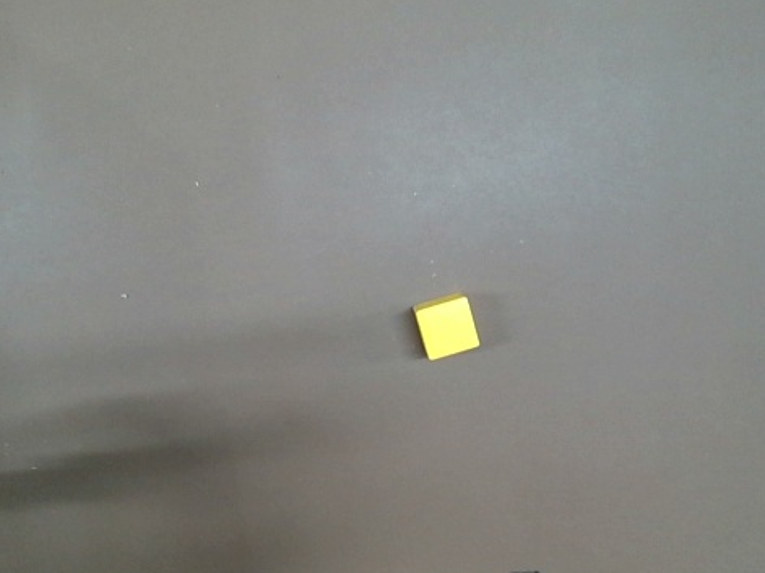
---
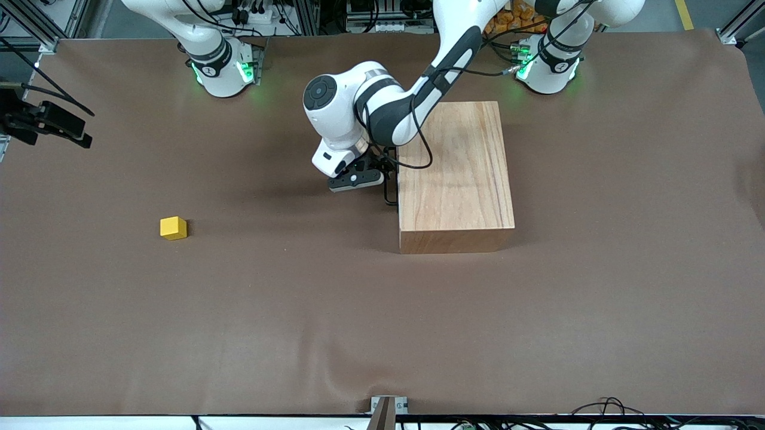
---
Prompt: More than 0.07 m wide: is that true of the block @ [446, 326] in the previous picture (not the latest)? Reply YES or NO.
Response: NO

